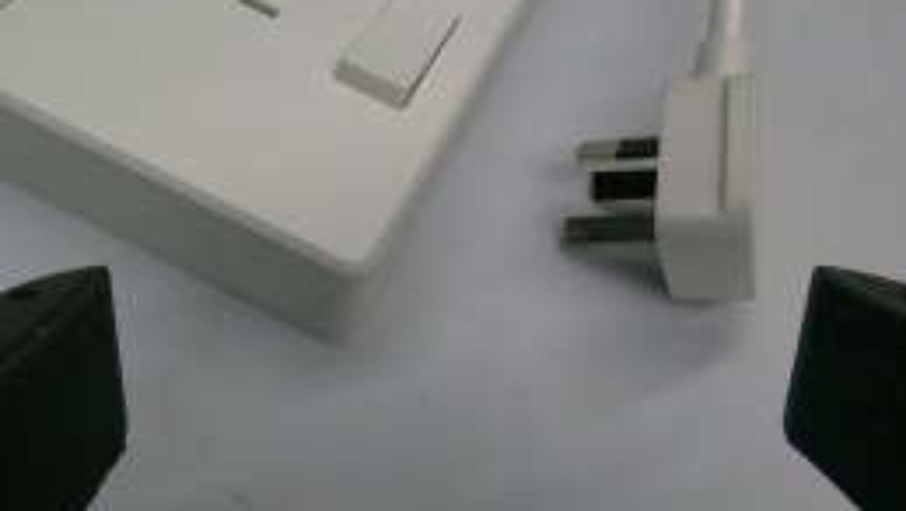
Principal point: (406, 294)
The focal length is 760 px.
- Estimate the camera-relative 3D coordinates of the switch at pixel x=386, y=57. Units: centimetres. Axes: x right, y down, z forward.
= (-0.4, -4.3, 13.8)
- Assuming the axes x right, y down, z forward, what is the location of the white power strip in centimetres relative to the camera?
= (-3.4, -4.0, 13.1)
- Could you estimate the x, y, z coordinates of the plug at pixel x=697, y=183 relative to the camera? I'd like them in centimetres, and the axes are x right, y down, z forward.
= (5.0, -1.9, 13.1)
